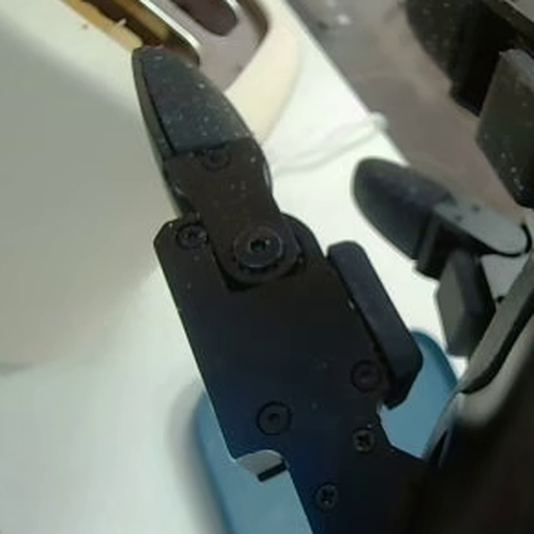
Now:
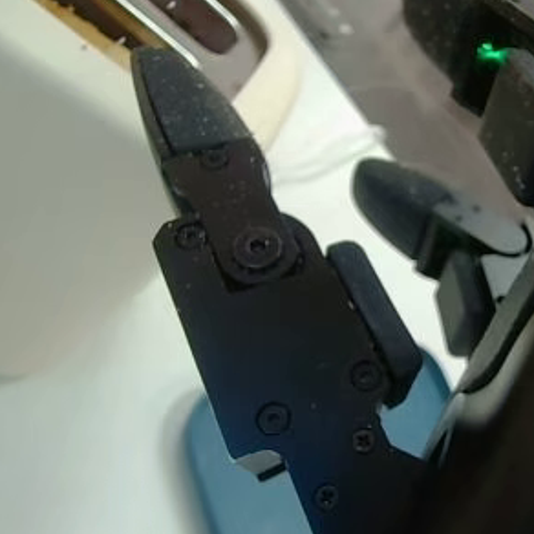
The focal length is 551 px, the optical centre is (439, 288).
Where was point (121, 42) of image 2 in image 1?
[122, 24]
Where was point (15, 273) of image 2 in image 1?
[20, 260]
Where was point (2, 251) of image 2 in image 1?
[7, 237]
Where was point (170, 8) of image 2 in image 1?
out of view
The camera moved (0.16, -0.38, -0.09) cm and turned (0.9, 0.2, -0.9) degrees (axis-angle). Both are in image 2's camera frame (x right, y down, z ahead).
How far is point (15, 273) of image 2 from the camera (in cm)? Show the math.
Same point in image 1: (20, 260)
Lens distortion: small
Corrected for the turn = (20, 260) rotated by (-0.9, -0.2, 0.9) degrees = (18, 262)
Disparity in y = 262 - 273 = -11 px
Pixels from centre = 262 - 288 = -26 px
Depth = (focal length × move down - pixels from centre × move ahead) / disparity = (551 × (-0.38) - (-26) × (-0.09)) / (-11) = (-209.38 - 2.34) / (-11) = -211.72 / (-11) = 19.2 cm
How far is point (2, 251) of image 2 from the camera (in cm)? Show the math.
Same point in image 1: (7, 237)
Lens distortion: small
Corrected for the turn = (7, 237) rotated by (-0.9, -0.2, 0.9) degrees = (5, 239)
Disparity in y = 239 - 251 = -12 px
Pixels from centre = 239 - 288 = -49 px
Depth = (focal length × move down - pixels from centre × move ahead) / disparity = (551 × (-0.38) - (-49) × (-0.09)) / (-12) = (-209.38 - 4.41) / (-12) = -213.79 / (-12) = 17.8 cm
